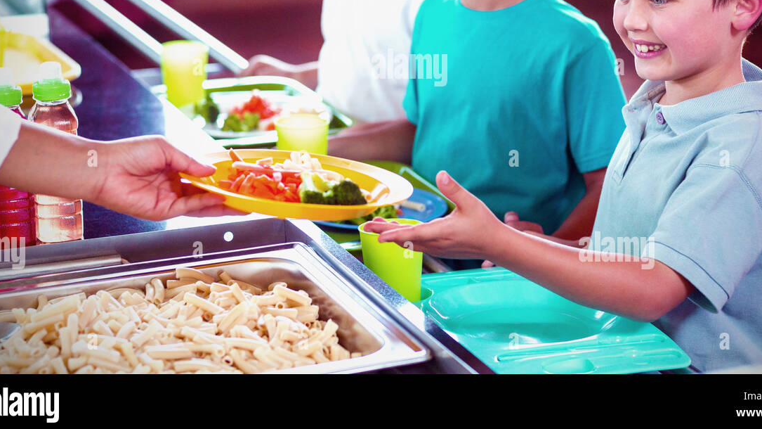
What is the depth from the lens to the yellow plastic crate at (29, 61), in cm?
204.3
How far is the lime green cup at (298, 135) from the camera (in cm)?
160.9
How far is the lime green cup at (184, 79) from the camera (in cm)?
206.2
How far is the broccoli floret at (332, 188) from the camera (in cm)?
117.3
